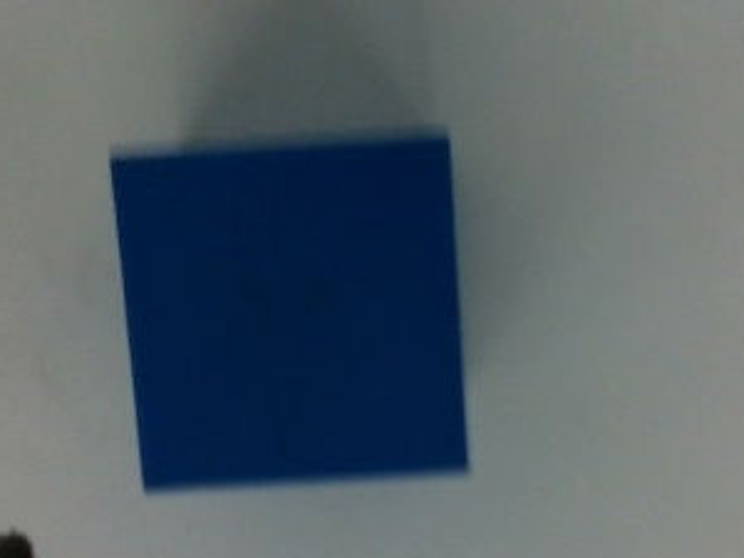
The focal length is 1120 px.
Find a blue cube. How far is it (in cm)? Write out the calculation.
Location: (288, 239)
Opposite edges: (129, 322), (458, 301)
Span in the image = sqrt((458 - 129)^2 + (322 - 301)^2) = 330 px
Physical span ≈ 4.9 cm
Distance from the camera = focal length * physical span / span in the image = 1120 * 4.9 / 330 = 16.6 cm
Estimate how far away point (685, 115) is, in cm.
20.8
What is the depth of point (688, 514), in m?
0.217
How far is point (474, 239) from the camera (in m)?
0.209
